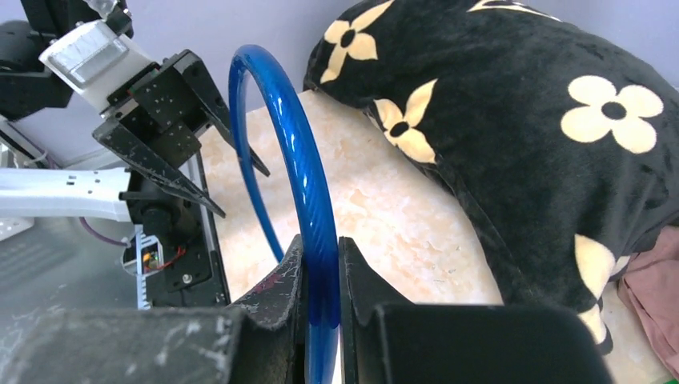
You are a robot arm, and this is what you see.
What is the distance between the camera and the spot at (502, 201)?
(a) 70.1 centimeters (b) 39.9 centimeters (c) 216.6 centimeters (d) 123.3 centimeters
b
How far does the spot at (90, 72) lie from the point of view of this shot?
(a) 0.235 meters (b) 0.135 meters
a
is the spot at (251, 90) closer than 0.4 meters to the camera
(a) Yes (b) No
b
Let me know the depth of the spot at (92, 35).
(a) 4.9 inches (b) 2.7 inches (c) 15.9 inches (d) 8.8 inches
d
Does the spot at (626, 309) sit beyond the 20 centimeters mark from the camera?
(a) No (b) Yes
b
